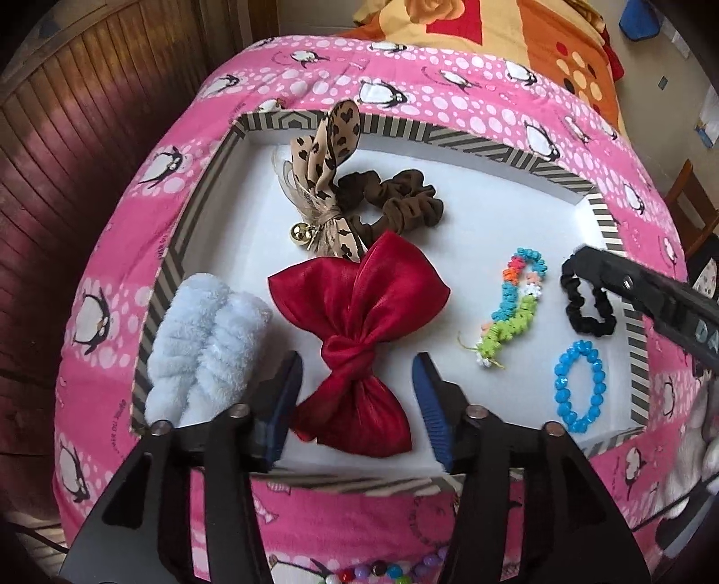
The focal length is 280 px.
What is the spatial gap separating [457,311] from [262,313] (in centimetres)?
10.9

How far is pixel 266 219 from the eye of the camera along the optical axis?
0.17 meters

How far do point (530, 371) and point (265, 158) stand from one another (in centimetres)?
24.3

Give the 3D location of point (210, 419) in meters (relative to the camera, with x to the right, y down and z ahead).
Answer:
(-0.061, 0.052, 0.096)

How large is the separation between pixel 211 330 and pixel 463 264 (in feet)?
0.49

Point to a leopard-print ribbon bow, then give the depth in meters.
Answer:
(321, 174), 0.153 meters

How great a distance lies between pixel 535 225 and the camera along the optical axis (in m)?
0.19

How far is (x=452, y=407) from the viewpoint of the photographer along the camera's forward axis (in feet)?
0.27

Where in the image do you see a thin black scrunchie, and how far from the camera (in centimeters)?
(583,310), 16.4 centimeters

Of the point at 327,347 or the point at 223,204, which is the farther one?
the point at 223,204

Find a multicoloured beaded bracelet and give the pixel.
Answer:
(512, 310)

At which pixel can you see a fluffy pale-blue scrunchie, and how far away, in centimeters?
(202,350), 10.5 centimeters

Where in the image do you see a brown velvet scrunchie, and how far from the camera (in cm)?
(404,202), 15.5 cm

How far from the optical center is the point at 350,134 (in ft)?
0.47

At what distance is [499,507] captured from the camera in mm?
42

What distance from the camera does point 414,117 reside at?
0.22m

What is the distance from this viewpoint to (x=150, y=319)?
109 mm

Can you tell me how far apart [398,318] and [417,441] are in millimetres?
68

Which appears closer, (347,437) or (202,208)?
(347,437)

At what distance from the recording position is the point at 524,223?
187 millimetres

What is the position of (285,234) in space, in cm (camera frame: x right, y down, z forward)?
(-4.4, -3.8, 16.8)

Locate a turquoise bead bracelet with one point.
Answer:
[578,386]
